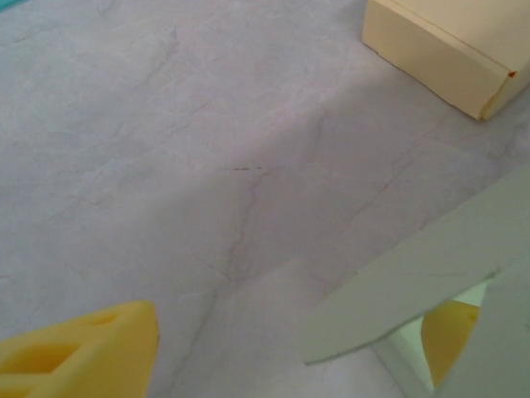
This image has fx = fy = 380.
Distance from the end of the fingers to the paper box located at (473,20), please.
Around 0.21 meters
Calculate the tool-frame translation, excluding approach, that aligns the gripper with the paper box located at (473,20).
Right 0.11 meters, up 0.06 meters
